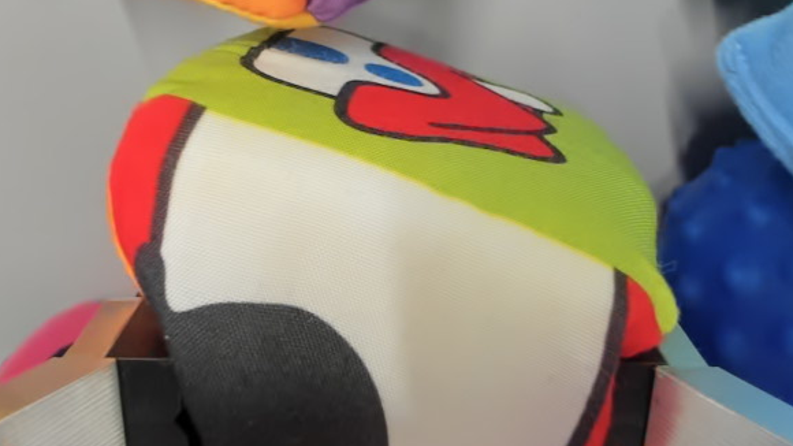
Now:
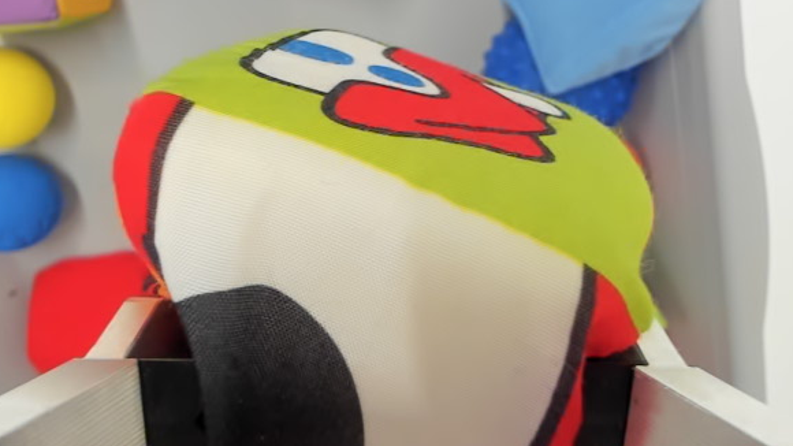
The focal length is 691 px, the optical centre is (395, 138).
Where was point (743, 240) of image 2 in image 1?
out of view
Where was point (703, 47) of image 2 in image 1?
out of view
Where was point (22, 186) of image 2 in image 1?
out of view
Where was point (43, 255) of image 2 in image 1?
out of view
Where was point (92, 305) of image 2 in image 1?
out of view
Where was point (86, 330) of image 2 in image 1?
out of view
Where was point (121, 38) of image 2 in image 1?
out of view
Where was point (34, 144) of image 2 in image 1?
out of view
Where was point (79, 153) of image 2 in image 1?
out of view
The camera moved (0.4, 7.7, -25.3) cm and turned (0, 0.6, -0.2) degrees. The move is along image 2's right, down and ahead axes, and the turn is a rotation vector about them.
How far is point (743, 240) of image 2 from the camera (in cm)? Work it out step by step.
Same point in image 1: out of view, so can't triangulate
Depth by eye ≈ 36.6 cm
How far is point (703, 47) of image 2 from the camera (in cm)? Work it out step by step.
Same point in image 1: out of view, so can't triangulate
Depth by eye ≈ 34.2 cm
